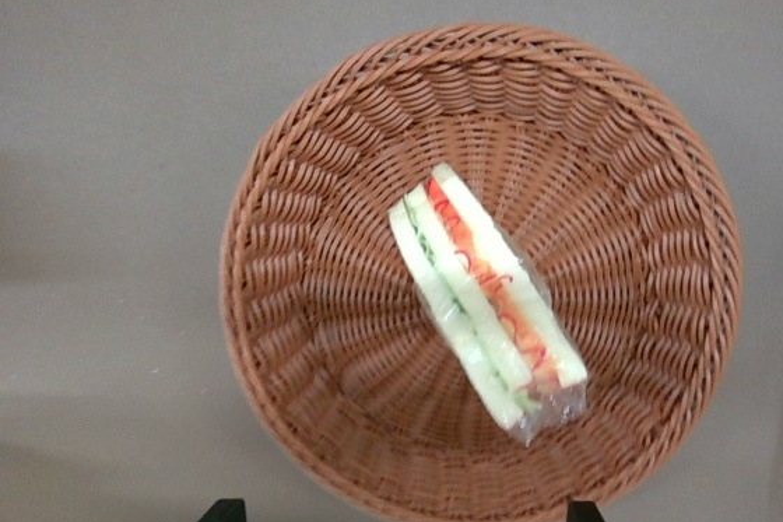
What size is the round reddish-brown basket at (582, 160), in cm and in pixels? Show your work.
True size ≈ 29.0 cm
Opposite edges: (299, 462), (663, 98)
Apparent size = √((663 - 299)² + (462 - 98)²) = 515 px
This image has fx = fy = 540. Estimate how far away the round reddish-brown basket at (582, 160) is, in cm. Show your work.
Distance from the camera = focal length × true size / apparent size = 540 × 29.0 / 515 = 30.4 cm
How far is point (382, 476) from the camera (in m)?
0.353
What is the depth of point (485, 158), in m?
0.323
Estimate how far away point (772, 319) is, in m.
0.356
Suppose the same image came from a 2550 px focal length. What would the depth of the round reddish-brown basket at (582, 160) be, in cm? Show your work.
Distance from the camera = focal length × true size / apparent size = 2550 × 29.0 / 515 = 143.6 cm
